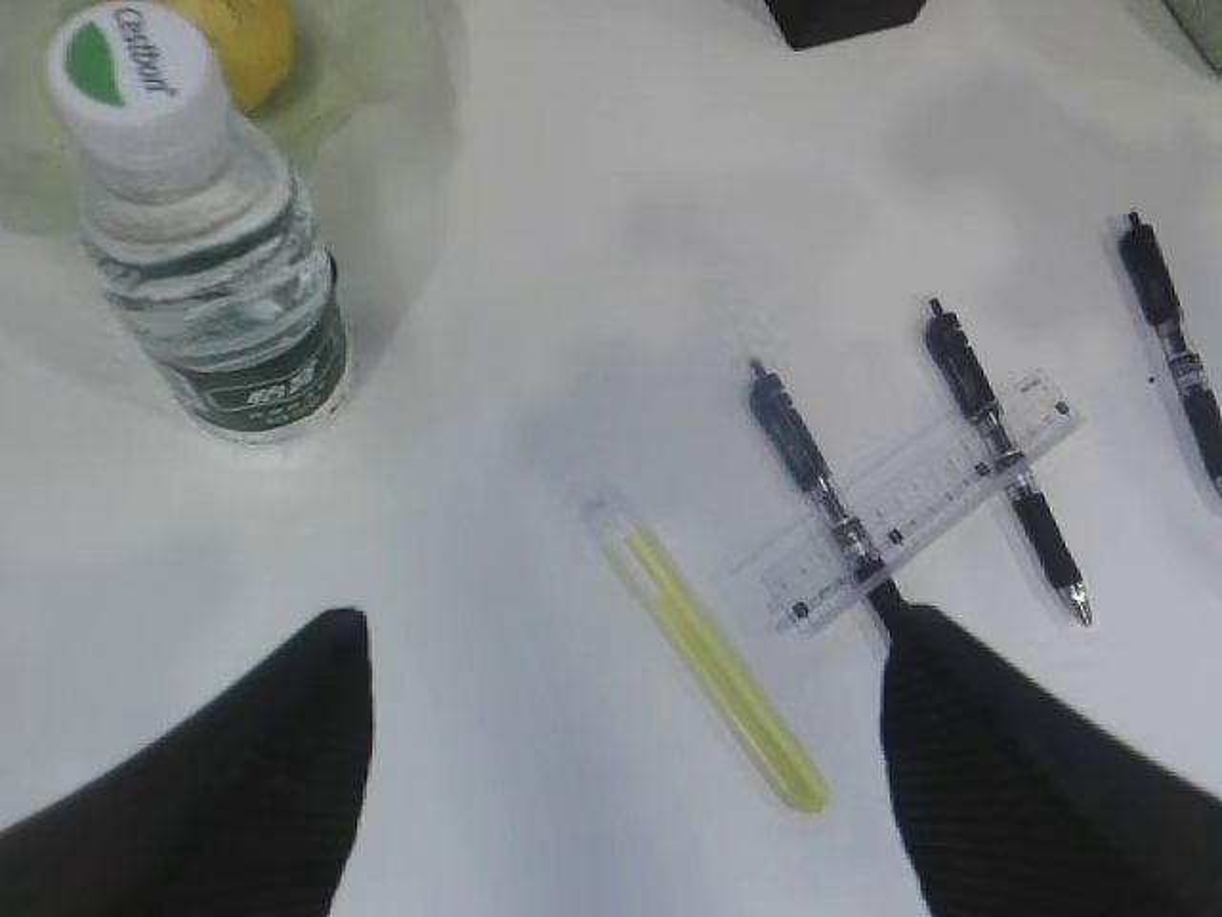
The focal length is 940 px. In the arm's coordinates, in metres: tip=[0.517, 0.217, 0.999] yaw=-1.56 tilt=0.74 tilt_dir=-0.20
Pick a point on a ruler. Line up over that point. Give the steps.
Ruler: at (795, 577)
Where the gripper would land: (498, 734)
Gap right in the image ≈ 0.111 m
Gap up in the image ≈ 0.059 m
Image right, in the arm's axes = (cos(yaw), sin(yaw)) = (cos(-1.56), sin(-1.56)) = (0.011, -1.000)
Image up, in the arm's axes = (-sin(yaw), cos(yaw)) = (1.000, 0.011)
Move = gap right * image right + gap up * image up = 0.111 * (0.011, -1.000) + 0.059 * (1.000, 0.011) = (0.060, -0.110) m
Goal = tip + move = (0.517, 0.217) + (0.060, -0.110) = (0.577, 0.107) m
Distance to move = sqrt(0.060^2 + (-0.110)^2) = 0.125 m
Lined up before the move (within 0.02 m)? 0.125 >= 0.02, so no
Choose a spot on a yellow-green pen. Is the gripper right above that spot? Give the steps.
Yellow-green pen: at (634, 553)
Where the gripper would land: (498, 734)
Gap right in the image ≈ 0.047 m
Gap up in the image ≈ 0.064 m
Image right, in the arm's axes = (cos(yaw), sin(yaw)) = (cos(-1.56), sin(-1.56)) = (0.011, -1.000)
Image up, in the arm's axes = (-sin(yaw), cos(yaw)) = (1.000, 0.011)
Move = gap right * image right + gap up * image up = 0.047 * (0.011, -1.000) + 0.064 * (1.000, 0.011) = (0.065, -0.046) m
Goal = tip + move = (0.517, 0.217) + (0.065, -0.046) = (0.582, 0.171) m
Distance to move = sqrt(0.065^2 + (-0.046)^2) = 0.080 m
Lined up (within 0.02 m)? 0.080 >= 0.02, so no
